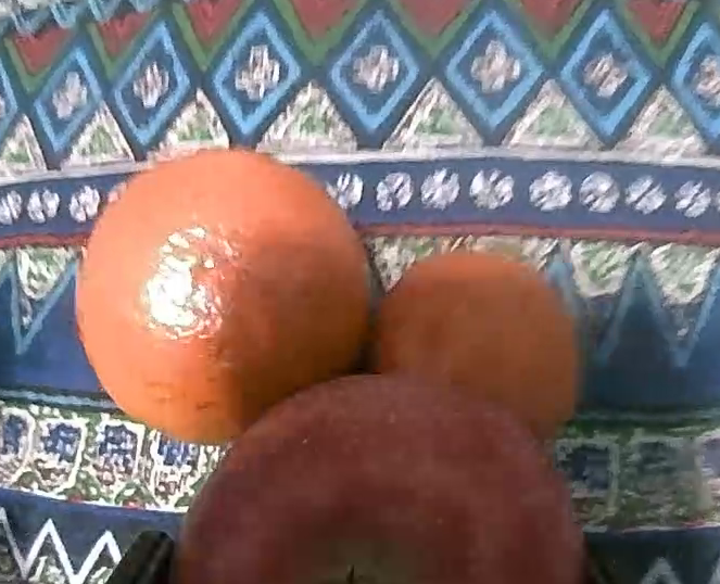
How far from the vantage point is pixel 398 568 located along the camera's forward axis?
8.8 centimetres

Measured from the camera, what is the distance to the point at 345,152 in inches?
7.63

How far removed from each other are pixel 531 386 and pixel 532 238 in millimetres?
62

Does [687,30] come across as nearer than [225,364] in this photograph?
No

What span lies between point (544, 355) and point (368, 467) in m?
0.050

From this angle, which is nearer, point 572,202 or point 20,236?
point 572,202

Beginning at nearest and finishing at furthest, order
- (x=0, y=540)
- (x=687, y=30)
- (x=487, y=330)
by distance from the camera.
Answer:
(x=487, y=330)
(x=0, y=540)
(x=687, y=30)

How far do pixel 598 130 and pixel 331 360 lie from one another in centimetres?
10.8

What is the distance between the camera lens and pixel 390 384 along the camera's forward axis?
4.19 inches

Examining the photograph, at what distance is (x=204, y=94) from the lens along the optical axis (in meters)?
0.203

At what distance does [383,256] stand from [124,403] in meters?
0.079

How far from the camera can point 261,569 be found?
89 mm

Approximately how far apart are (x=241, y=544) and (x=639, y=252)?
13.2cm

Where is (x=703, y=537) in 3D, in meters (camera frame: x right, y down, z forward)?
(0.084, 0.058, 0.140)

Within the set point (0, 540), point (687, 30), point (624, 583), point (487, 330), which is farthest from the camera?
point (687, 30)

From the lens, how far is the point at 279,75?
20.0 centimetres

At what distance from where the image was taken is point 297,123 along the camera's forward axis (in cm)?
19.8

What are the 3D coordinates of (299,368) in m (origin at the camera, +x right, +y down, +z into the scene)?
(-0.012, 0.015, 0.134)

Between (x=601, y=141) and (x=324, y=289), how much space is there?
0.333 ft

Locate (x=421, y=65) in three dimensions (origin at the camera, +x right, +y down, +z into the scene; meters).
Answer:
(0.018, -0.069, 0.196)

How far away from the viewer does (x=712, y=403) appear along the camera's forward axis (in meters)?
0.153

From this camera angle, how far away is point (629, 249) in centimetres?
17.3

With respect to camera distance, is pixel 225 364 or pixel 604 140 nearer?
pixel 225 364
